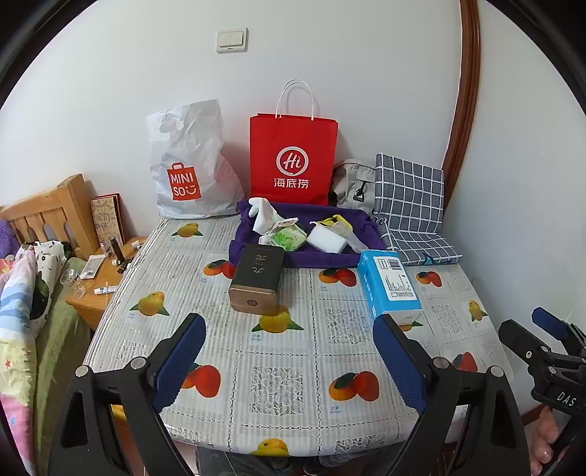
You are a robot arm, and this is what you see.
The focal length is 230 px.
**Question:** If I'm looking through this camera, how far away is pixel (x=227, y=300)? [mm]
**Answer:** 410 mm

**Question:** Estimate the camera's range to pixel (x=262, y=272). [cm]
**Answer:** 38.4 cm

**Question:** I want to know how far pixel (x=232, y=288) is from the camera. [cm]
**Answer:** 35.4 cm

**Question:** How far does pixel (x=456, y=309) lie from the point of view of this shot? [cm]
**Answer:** 41.7 cm

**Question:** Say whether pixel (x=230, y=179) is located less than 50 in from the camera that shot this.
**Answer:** yes

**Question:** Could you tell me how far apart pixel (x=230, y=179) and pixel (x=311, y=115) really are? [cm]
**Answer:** 31.4 cm

